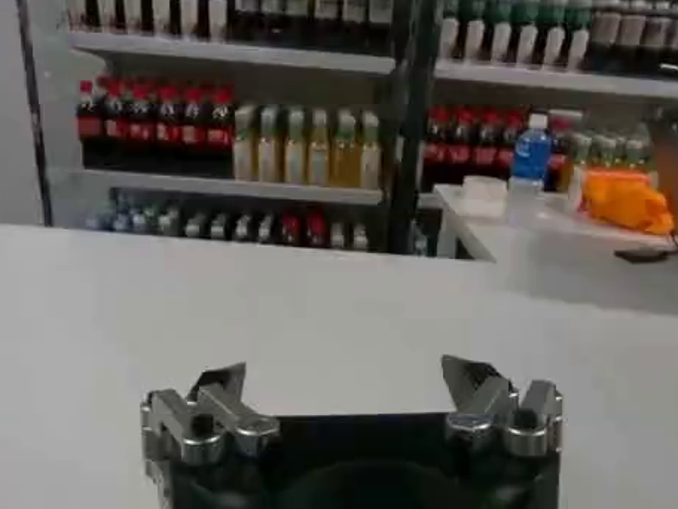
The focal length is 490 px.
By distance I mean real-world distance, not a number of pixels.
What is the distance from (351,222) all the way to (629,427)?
4.164 ft

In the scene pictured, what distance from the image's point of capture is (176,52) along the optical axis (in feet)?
4.306

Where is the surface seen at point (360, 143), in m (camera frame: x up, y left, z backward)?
(0.311, -0.060, -1.403)

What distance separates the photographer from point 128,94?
1362 mm

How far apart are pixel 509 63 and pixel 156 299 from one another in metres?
1.231

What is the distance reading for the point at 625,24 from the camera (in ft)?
4.433

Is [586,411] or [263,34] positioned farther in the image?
[263,34]

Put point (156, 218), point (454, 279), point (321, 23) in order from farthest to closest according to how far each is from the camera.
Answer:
point (156, 218)
point (321, 23)
point (454, 279)

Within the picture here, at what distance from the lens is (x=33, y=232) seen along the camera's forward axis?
68.0 cm

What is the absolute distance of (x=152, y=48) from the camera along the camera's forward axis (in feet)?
4.278

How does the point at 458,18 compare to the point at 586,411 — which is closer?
the point at 586,411

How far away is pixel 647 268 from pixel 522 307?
326 millimetres

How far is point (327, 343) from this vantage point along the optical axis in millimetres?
474

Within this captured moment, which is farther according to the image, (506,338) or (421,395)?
(506,338)

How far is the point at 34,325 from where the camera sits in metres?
0.460

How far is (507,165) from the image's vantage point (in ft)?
4.690

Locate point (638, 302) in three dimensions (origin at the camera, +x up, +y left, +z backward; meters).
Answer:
(-0.063, -0.390, -0.638)

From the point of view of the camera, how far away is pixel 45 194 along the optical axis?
1.314 meters

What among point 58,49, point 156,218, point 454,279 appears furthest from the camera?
point 58,49

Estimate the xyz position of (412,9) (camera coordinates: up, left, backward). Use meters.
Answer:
(0.584, -0.176, -1.192)

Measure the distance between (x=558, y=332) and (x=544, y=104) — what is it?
4.407 ft

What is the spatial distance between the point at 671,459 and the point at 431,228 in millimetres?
1255

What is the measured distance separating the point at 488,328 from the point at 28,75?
1275 millimetres
